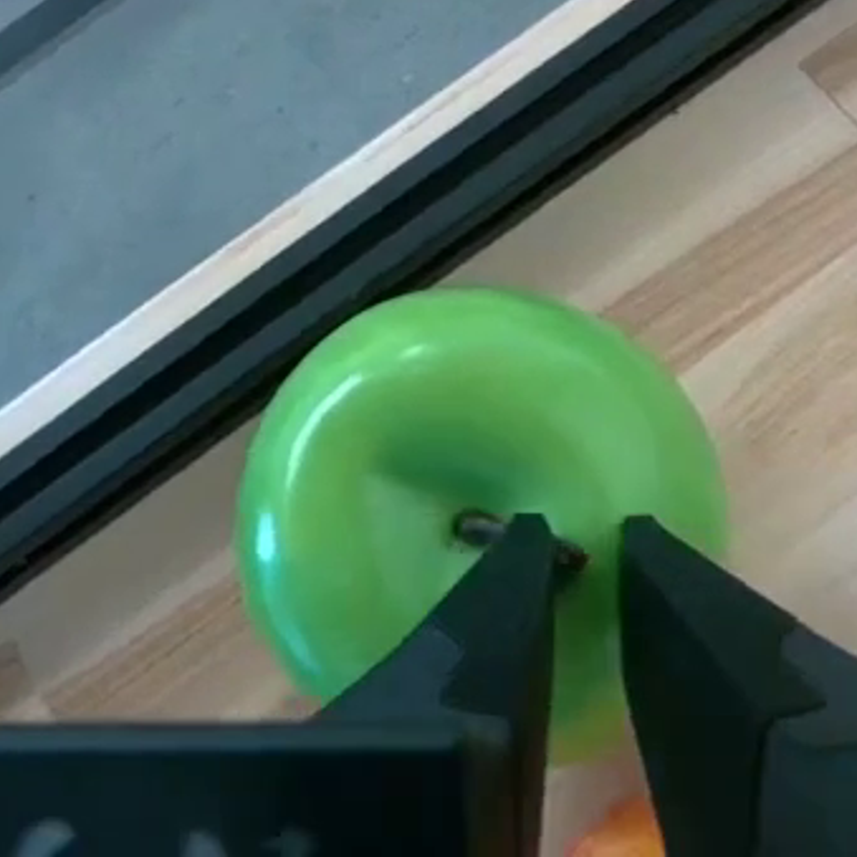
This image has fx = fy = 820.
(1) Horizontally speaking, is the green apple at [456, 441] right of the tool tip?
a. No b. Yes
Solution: a
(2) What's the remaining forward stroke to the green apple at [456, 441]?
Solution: 0.008 m.
